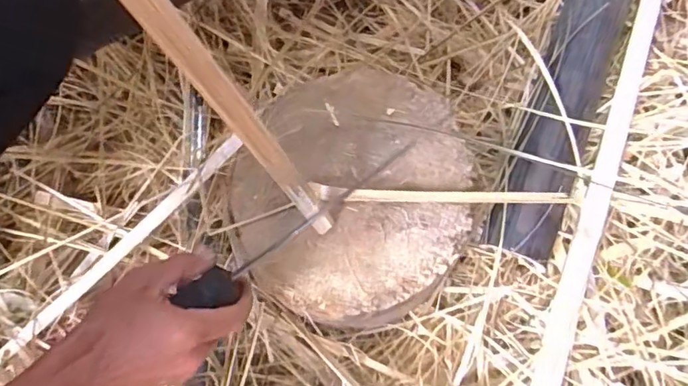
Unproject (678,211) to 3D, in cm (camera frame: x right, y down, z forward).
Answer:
(41.5, 2.3, 65.5)

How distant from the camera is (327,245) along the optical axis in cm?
49.8

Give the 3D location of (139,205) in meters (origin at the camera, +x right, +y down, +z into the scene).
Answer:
(-0.260, 0.016, 0.669)

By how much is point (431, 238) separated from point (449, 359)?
21.7 centimetres

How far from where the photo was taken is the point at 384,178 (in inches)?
20.17

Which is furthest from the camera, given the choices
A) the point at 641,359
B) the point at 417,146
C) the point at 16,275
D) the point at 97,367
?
the point at 16,275

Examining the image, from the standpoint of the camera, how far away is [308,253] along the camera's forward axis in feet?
1.645

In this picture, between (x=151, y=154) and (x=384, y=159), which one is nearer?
(x=384, y=159)

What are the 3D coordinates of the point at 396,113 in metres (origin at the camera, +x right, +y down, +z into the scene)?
(0.053, -0.081, 0.536)

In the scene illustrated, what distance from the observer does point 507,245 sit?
62.8 cm

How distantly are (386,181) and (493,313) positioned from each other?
250mm

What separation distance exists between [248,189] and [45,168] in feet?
1.064

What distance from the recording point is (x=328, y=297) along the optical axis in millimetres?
501

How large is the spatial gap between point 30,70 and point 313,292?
29.5 cm

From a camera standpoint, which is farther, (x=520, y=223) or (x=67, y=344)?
(x=520, y=223)

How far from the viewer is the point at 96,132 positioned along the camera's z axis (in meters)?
0.694

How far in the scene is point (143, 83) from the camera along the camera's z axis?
2.347 feet

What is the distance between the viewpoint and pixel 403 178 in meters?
0.510

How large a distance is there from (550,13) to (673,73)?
0.184 meters

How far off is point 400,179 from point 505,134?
0.865ft

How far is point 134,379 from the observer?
386mm

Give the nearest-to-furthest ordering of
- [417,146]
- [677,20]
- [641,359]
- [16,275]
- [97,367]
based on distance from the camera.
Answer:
[97,367]
[417,146]
[641,359]
[16,275]
[677,20]

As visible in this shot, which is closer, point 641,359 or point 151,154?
point 641,359
